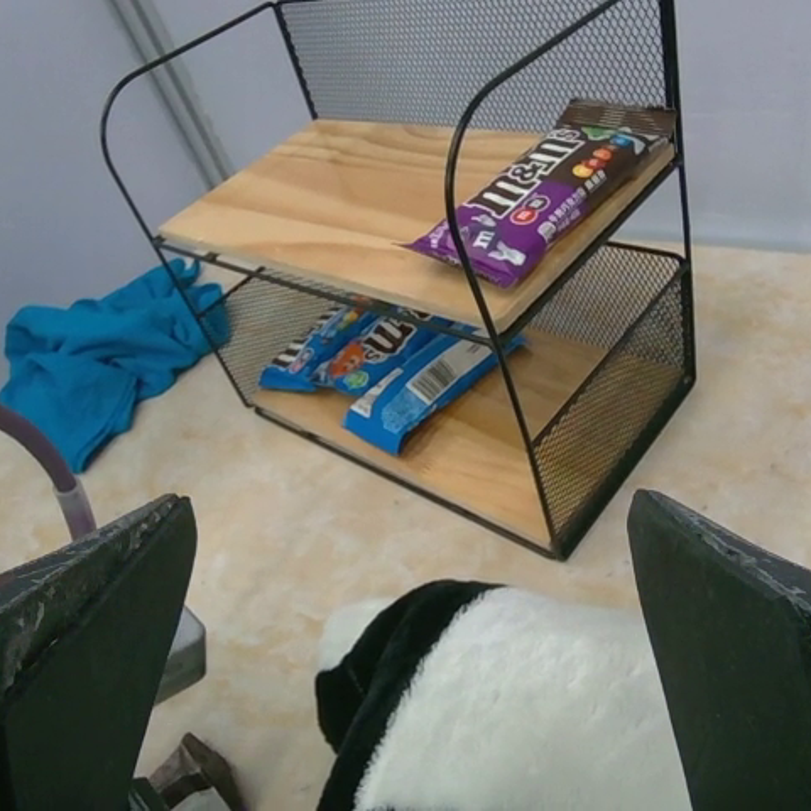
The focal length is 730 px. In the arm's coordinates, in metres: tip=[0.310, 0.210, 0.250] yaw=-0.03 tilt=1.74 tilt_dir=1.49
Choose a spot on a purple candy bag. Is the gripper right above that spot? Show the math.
Purple candy bag: at (602, 142)
Going straight down, the gripper lands at: (494, 701)
Error right in the image: about 0.080 m
Error up in the image: about 0.245 m
Image right, in the arm's axes = (cos(yaw), sin(yaw)) = (cos(-0.03), sin(-0.03)) = (1.000, -0.030)
Image up, in the arm's axes = (-sin(yaw), cos(yaw)) = (0.030, 1.000)
Move = error right * image right + error up * image up = 0.080 * (1.000, -0.030) + 0.245 * (0.030, 1.000) = (0.087, 0.243) m
Goal = tip + move = (0.310, 0.210) + (0.087, 0.243) = (0.397, 0.453) m
Distance to move = sqrt(0.087^2 + 0.243^2) = 0.258 m
Lined up (within 0.02 m)? 0.258 >= 0.02, so no
